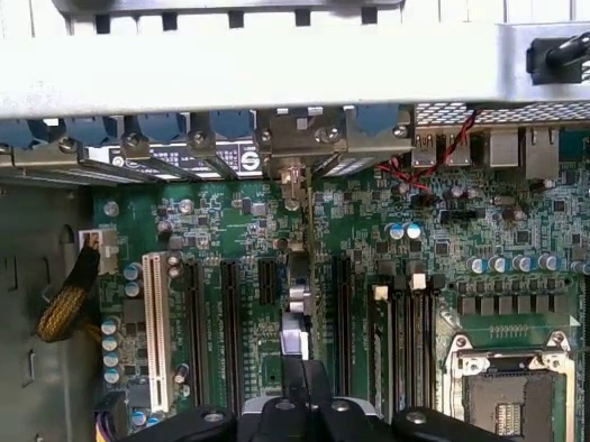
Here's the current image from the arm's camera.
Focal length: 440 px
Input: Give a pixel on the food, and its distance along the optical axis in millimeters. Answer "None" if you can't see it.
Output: None
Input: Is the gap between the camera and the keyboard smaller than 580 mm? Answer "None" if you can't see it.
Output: None
Input: Is the camera more than 140 mm away from the CPU socket? Answer "None" if you can't see it.
Output: yes
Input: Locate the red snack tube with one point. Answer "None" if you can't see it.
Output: None
Input: Please tell me whether the surface at (272, 152) or the surface at (475, 75) is farther from the camera.
Output: the surface at (272, 152)
